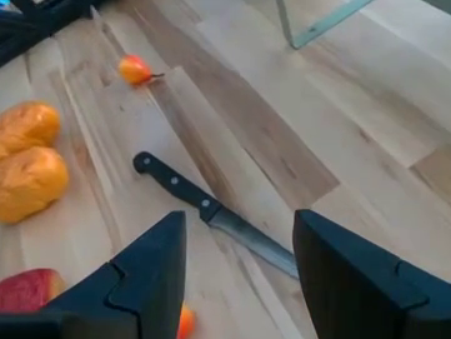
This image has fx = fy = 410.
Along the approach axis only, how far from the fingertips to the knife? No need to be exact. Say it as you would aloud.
Nineteen centimetres
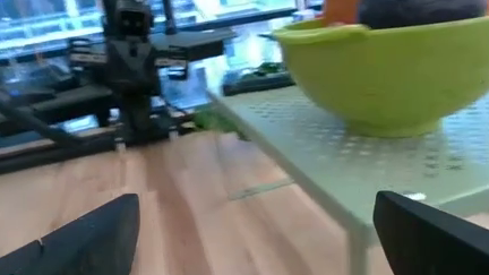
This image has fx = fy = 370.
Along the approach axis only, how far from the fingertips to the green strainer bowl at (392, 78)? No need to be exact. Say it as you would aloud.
Nine centimetres
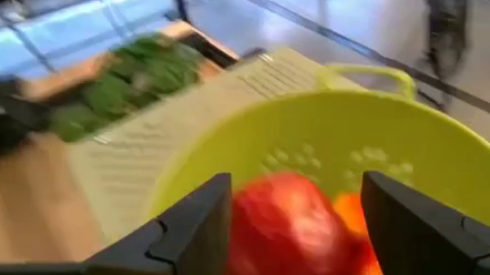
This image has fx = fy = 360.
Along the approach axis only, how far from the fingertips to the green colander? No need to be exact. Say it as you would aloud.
Nine centimetres
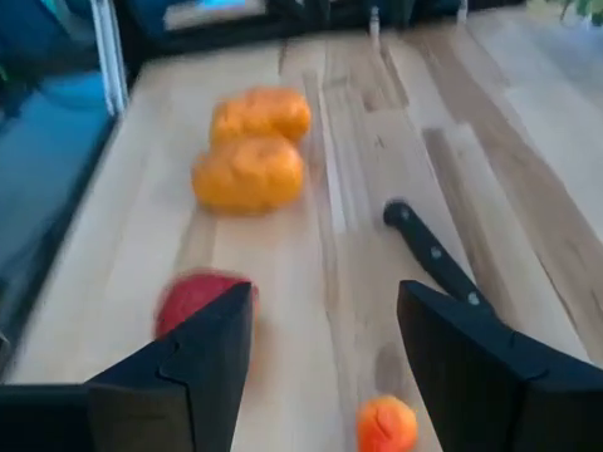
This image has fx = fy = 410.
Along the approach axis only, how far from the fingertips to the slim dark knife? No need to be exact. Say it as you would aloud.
Eighteen centimetres
